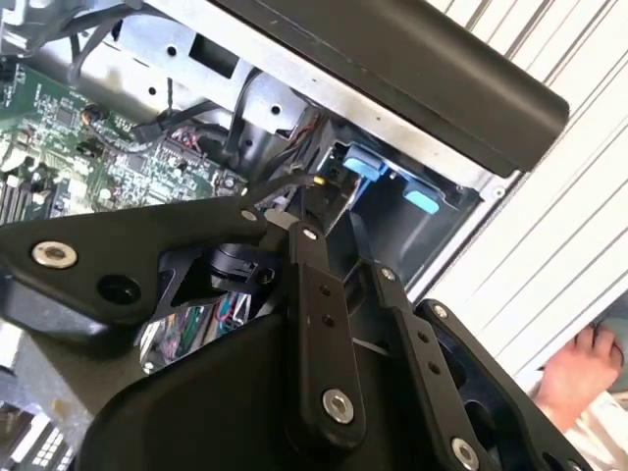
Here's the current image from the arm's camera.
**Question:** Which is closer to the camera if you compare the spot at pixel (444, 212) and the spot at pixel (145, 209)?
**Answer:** The spot at pixel (145, 209)

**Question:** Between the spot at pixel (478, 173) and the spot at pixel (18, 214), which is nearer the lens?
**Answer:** The spot at pixel (478, 173)

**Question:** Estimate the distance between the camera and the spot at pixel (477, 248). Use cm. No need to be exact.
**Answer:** 37 centimeters

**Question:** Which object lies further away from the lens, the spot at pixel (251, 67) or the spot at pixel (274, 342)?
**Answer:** The spot at pixel (251, 67)

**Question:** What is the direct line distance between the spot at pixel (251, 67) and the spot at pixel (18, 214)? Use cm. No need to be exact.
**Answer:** 24 centimeters

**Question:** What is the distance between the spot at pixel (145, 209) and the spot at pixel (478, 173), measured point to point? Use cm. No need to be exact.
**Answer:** 13 centimeters

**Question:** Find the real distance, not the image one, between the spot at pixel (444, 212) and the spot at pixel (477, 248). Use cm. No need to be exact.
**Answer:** 20 centimeters

